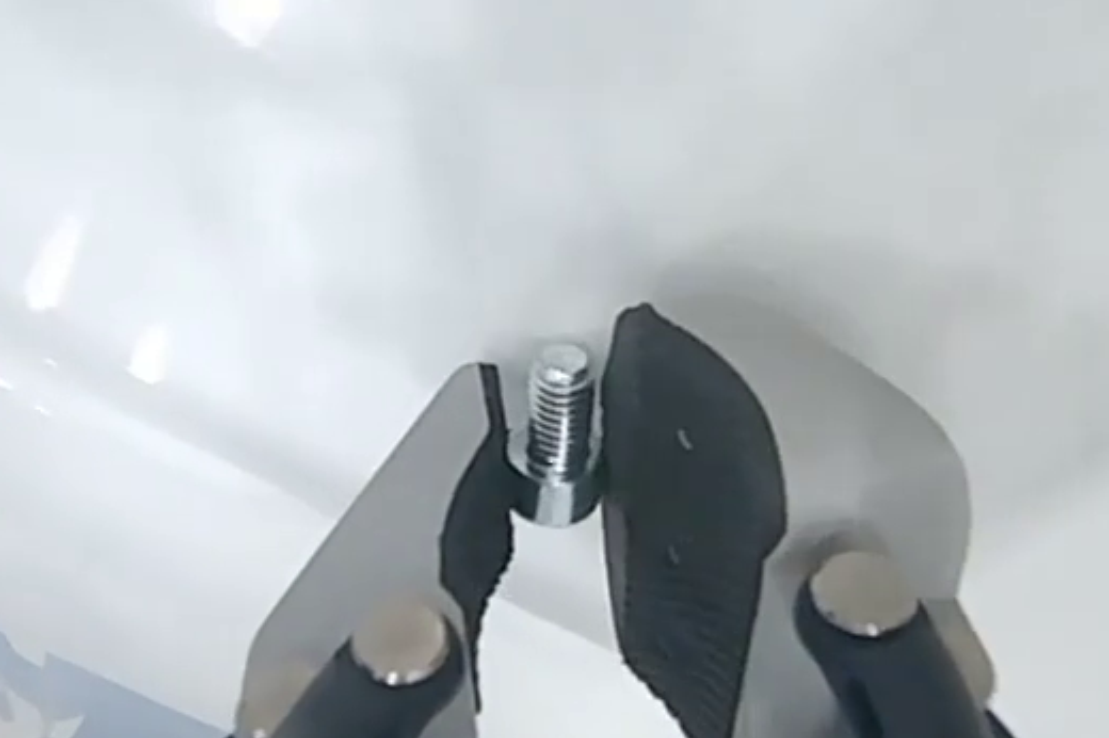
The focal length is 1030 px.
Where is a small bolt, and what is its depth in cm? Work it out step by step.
Location: (557, 459)
Edge pixels: (551, 527), (561, 342)
Size in the image = √((561 − 551)² + (527 − 342)²) = 185 px
Actual size ≈ 2.3 cm
Depth = focal length × actual size ÷ size in the image = 1030 × 2.3 ÷ 185 = 12.8 cm
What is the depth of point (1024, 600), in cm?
16.1
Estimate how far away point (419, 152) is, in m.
0.125
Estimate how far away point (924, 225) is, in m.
0.124
